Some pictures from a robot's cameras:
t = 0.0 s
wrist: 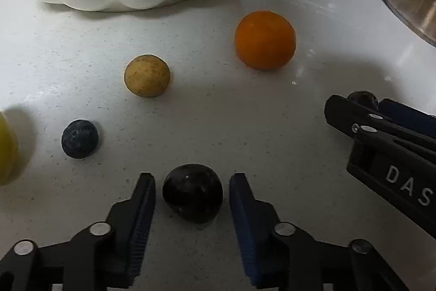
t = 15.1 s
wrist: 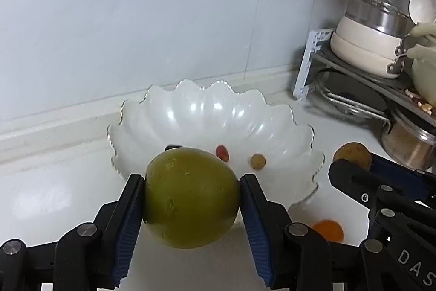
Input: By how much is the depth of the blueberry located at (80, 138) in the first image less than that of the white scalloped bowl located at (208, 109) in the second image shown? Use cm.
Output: 31.8 cm
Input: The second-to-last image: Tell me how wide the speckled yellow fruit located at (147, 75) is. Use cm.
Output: 2.8 cm
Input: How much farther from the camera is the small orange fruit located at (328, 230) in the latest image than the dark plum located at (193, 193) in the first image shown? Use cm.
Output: 14.8 cm
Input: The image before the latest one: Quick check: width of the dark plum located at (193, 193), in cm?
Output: 2.6 cm
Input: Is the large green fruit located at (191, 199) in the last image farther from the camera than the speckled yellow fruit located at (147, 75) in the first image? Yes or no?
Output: no
